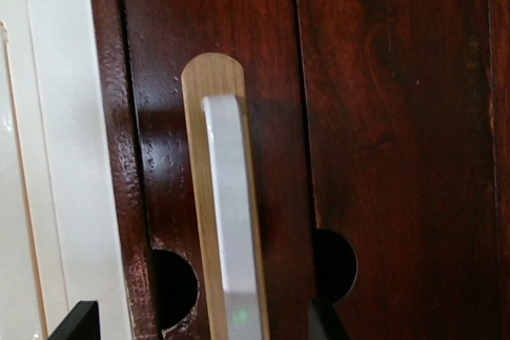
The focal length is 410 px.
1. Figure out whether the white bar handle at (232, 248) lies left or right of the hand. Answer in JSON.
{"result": "right"}
